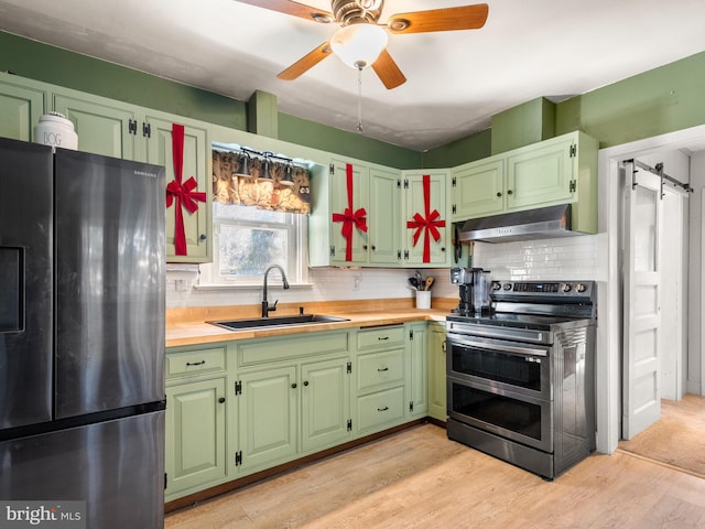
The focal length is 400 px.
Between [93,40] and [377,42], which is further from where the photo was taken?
[93,40]

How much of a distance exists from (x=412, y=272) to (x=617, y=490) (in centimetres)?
236

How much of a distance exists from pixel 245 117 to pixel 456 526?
2926mm

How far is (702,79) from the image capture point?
243 cm

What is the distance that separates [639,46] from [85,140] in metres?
3.15

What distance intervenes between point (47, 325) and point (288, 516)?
1476 millimetres

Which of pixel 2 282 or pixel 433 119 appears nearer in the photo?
pixel 2 282

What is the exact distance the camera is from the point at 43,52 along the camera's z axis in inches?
90.2

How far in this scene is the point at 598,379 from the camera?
2.86 meters

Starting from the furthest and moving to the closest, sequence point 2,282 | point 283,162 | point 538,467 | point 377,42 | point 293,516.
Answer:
point 283,162
point 538,467
point 293,516
point 377,42
point 2,282

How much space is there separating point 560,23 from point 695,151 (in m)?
2.98

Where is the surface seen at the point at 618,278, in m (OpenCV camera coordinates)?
(1.94, 0.10, 2.94)

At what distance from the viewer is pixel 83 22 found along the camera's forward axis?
2131 millimetres

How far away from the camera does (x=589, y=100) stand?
2957 mm

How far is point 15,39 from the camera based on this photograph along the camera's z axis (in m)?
2.21

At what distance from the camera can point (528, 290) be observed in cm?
316

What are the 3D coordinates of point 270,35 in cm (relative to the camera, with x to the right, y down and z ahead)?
(-46, -128, 226)

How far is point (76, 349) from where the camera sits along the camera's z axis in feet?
4.91

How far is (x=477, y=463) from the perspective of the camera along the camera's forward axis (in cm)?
268

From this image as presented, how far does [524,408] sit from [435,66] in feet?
7.47

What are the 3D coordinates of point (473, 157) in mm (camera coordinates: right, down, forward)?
(1130, -1007, 3789)

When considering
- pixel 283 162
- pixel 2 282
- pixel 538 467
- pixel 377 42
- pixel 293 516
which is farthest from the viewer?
pixel 283 162

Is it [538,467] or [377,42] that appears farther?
[538,467]
